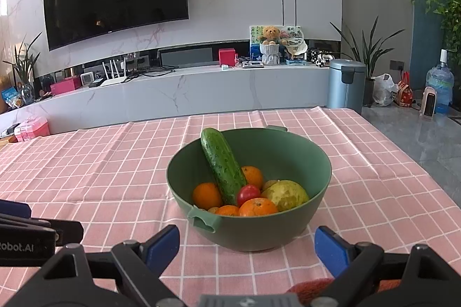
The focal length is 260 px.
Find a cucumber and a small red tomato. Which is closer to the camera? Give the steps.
Cucumber: pixel (229, 176), depth ≈ 32.7 cm
Small red tomato: pixel (249, 192), depth ≈ 29.6 cm
Depths: 29.6 < 32.7
Closer to the camera: small red tomato
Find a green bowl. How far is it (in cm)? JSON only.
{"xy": [282, 154], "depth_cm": 38.7}
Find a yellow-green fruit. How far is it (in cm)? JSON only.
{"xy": [288, 195], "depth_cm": 28.6}
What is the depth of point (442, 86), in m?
1.738
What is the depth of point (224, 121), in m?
0.638
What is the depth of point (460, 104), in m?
1.921
